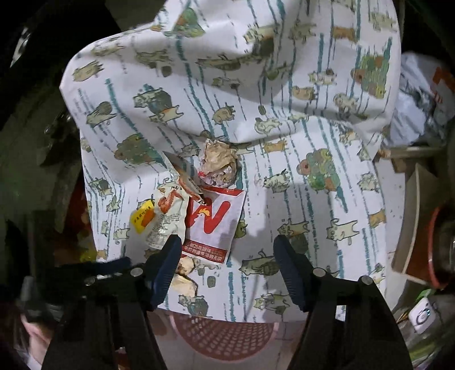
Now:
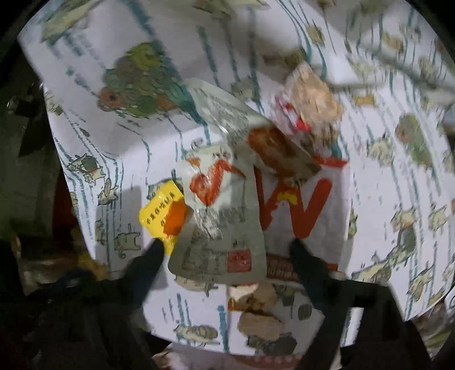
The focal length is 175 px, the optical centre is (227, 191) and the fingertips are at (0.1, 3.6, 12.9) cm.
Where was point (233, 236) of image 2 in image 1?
[172, 228]
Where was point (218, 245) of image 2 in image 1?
[165, 232]
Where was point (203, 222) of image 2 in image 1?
[160, 221]
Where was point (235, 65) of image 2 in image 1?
[181, 139]
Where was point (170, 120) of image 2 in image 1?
[151, 166]
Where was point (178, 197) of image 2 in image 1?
[151, 208]
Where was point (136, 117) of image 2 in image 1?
[133, 163]
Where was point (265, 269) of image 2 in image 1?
[186, 247]
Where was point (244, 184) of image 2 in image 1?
[182, 203]
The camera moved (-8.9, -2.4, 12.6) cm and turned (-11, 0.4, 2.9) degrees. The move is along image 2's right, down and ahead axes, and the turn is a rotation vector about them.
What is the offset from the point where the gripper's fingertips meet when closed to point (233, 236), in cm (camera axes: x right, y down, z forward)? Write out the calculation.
Same point in image 1: (172, 228)
Lens distortion: too large to triangulate
Estimated depth ≈ 13.2 cm
Right of the camera = (x − centre x) × depth / focal length = (233 − 227) × 13.2 / 175 = 0.5 cm
Down from the camera = (y − centre y) × depth / focal length = (236 − 191) × 13.2 / 175 = 3.4 cm
From the fingertips = (right, down, depth) − fingertips = (0.5, 3.4, 13.2) − (0.1, 3.6, 12.9) = (0.4, -0.2, 0.3) cm
Is that point where the fingertips would close? yes
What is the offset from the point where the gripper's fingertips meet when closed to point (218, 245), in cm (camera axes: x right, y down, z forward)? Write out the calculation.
Same point in image 1: (165, 232)
Lens distortion: too large to triangulate
Estimated depth ≈ 13.2 cm
Right of the camera = (x − centre x) × depth / focal length = (218 − 227) × 13.2 / 175 = -0.7 cm
Down from the camera = (y − centre y) × depth / focal length = (245 − 191) × 13.2 / 175 = 4.1 cm
From the fingertips = (right, down, depth) − fingertips = (-0.7, 4.1, 13.2) − (0.1, 3.6, 12.9) = (-0.8, 0.5, 0.3) cm
Is that point where the fingertips would close? yes
